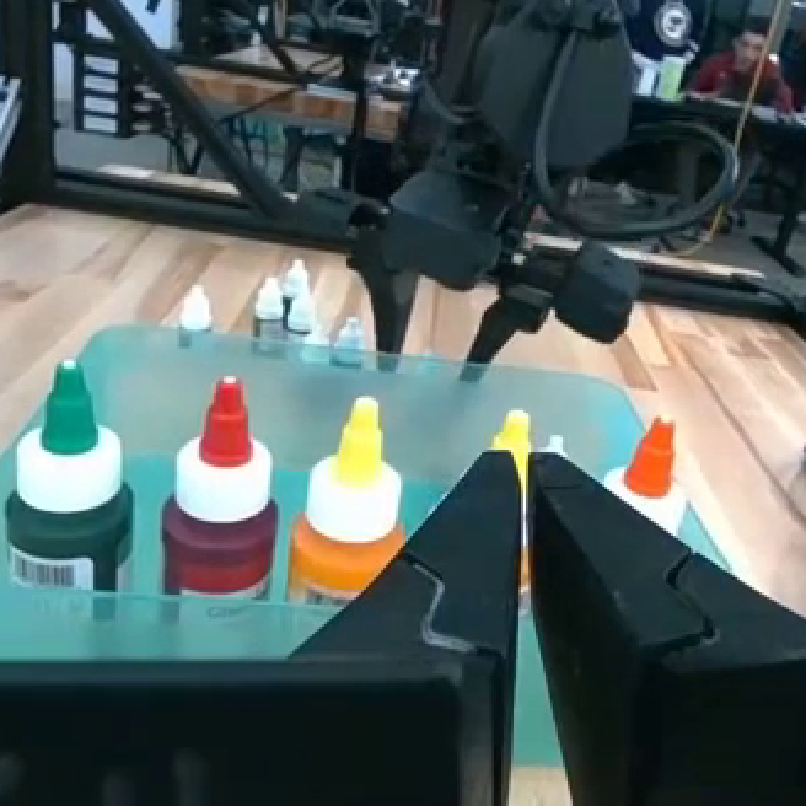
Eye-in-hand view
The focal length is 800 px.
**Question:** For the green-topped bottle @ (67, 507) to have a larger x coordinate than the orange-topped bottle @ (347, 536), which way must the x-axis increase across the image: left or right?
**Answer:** left

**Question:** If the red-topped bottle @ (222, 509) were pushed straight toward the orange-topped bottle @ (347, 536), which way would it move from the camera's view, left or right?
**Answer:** right

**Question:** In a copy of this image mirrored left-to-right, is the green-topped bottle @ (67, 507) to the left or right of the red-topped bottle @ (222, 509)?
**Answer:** right

